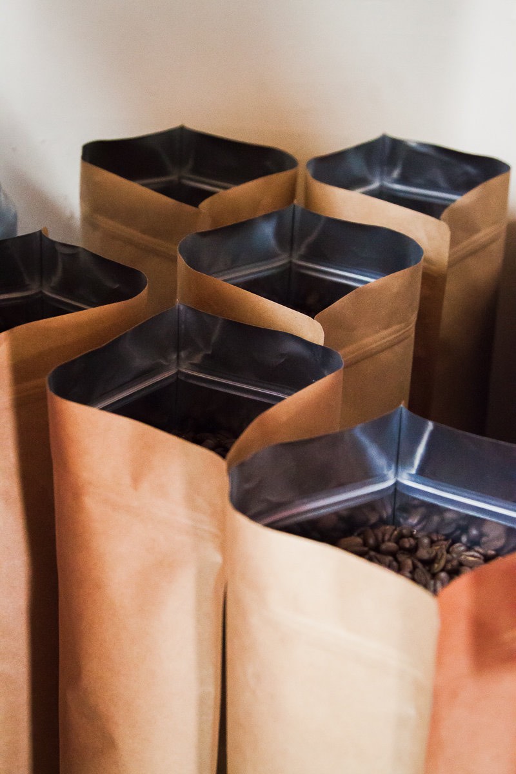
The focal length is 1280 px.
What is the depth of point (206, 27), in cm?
83.7
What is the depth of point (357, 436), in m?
0.530
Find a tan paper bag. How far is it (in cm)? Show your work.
Position in the image: (449, 249)
Opposite edges: (394, 138), (482, 430)
Size in the image = √((482 − 394)² + (430 − 138)²) = 305 px
Physical size ≈ 18.0 cm
Distance = focal length × physical size / size in the image = 1280 × 18.0 / 305 = 75.5 cm
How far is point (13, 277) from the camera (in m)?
0.659
